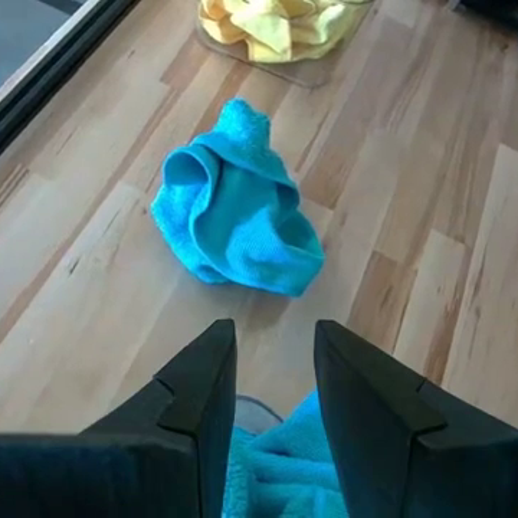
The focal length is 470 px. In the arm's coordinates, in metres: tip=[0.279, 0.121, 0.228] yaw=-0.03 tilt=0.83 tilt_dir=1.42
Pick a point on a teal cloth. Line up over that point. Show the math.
Teal cloth: at (281, 484)
Going straight down, the gripper lands at: (209, 449)
Gap right in the picture ≈ 0.031 m
Gap up in the picture ≈ -0.024 m
Picture right, in the arm's axes = (cos(yaw), sin(yaw)) = (cos(-0.03), sin(-0.03)) = (1.000, -0.030)
Picture up, in the arm's axes = (-sin(yaw), cos(yaw)) = (0.030, 1.000)
Move = gap right · picture right + gap up · picture up = 0.031 · (1.000, -0.030) + (-0.024) · (0.030, 1.000) = (0.030, -0.025) m
Target = tip + move = (0.279, 0.121) + (0.030, -0.025) = (0.309, 0.096) m
Length of the move = √(0.030² + (-0.025)²) = 0.039 m
Lined up before moving (within 0.02 m)? 0.039 ≥ 0.02, so no
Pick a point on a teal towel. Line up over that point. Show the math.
Teal towel: at (232, 223)
Going straight down, the gripper lands at: (209, 449)
Gap right in the picture ≈ 0.009 m
Gap up in the picture ≈ 0.148 m
Picture right, in the arm's axes = (cos(yaw), sin(yaw)) = (cos(-0.03), sin(-0.03)) = (1.000, -0.030)
Picture up, in the arm's axes = (-sin(yaw), cos(yaw)) = (0.030, 1.000)
Move = gap right · picture right + gap up · picture up = 0.009 · (1.000, -0.030) + 0.148 · (0.030, 1.000) = (0.013, 0.148) m
Target = tip + move = (0.279, 0.121) + (0.013, 0.148) = (0.292, 0.269) m
Length of the move = √(0.013² + 0.148²) = 0.149 m
Lined up before moving (within 0.02 m)? 0.149 ≥ 0.02, so no
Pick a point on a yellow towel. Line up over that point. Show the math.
Yellow towel: at (289, 29)
Going straight down, the gripper lands at: (209, 449)
Gap right in the picture ≈ 0.060 m
Gap up in the picture ≈ 0.361 m
Picture right, in the arm's axes = (cos(yaw), sin(yaw)) = (cos(-0.03), sin(-0.03)) = (1.000, -0.030)
Picture up, in the arm's axes = (-sin(yaw), cos(yaw)) = (0.030, 1.000)
Move = gap right · picture right + gap up · picture up = 0.060 · (1.000, -0.030) + 0.361 · (0.030, 1.000) = (0.071, 0.359) m
Target = tip + move = (0.279, 0.121) + (0.071, 0.359) = (0.350, 0.480) m
Length of the move = √(0.071² + 0.359²) = 0.366 m
Lined up before moving (within 0.02 m)? 0.366 ≥ 0.02, so no
